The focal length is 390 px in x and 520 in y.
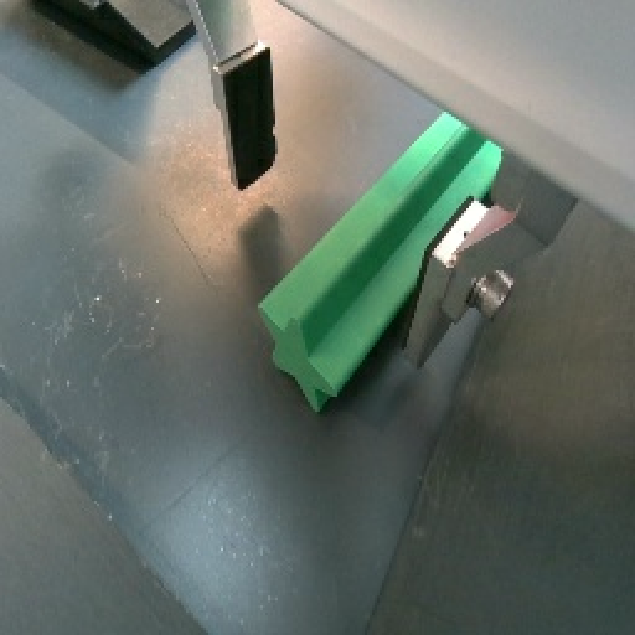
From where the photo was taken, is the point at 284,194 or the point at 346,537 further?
the point at 284,194

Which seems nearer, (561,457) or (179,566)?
(561,457)

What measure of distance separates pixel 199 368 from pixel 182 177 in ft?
0.263

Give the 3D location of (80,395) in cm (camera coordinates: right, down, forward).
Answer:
(-8.2, 2.1, 13.7)

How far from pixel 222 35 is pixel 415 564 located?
0.483 ft

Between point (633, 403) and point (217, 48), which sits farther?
point (217, 48)

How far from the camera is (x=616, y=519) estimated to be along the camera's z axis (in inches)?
3.11

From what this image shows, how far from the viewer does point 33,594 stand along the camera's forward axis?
0.091m

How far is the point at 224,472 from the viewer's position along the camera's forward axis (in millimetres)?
127

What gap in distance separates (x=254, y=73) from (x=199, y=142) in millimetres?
56

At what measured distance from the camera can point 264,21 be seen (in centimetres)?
25.0

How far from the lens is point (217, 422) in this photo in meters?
0.134

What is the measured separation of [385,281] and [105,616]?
109 millimetres

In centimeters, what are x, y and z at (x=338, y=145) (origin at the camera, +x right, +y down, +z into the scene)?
(1.4, -6.7, 19.9)

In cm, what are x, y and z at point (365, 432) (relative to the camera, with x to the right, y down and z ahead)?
(1.9, 3.0, 13.4)

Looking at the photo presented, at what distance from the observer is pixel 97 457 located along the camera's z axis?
12.7 centimetres

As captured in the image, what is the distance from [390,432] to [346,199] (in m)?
0.087

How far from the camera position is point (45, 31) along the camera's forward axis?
236 mm

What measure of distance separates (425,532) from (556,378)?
0.162 feet

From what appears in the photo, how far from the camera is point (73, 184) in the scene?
18.1cm

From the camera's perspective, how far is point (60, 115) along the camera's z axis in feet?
0.665

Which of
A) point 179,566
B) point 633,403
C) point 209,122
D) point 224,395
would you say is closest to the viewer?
point 633,403

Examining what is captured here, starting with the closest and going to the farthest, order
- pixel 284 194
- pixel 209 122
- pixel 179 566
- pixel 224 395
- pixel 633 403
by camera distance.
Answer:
pixel 633 403 < pixel 179 566 < pixel 224 395 < pixel 284 194 < pixel 209 122
